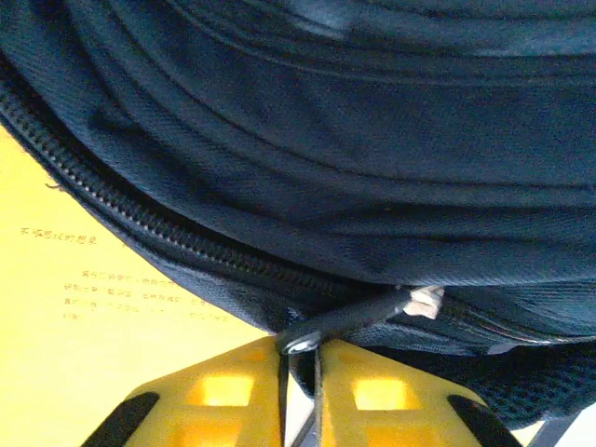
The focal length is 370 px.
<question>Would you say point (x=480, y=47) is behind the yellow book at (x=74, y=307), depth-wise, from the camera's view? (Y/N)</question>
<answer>N</answer>
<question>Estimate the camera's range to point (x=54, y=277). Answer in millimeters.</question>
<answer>The depth is 157 mm.</answer>
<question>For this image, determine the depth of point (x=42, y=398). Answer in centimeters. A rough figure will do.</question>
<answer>About 17 cm from the camera.</answer>
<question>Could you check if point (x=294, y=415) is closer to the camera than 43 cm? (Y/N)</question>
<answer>Y</answer>
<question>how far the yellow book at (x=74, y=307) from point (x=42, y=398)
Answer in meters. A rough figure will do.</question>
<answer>About 0.05 m.</answer>
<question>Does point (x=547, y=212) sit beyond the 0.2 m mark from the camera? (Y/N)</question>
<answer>N</answer>
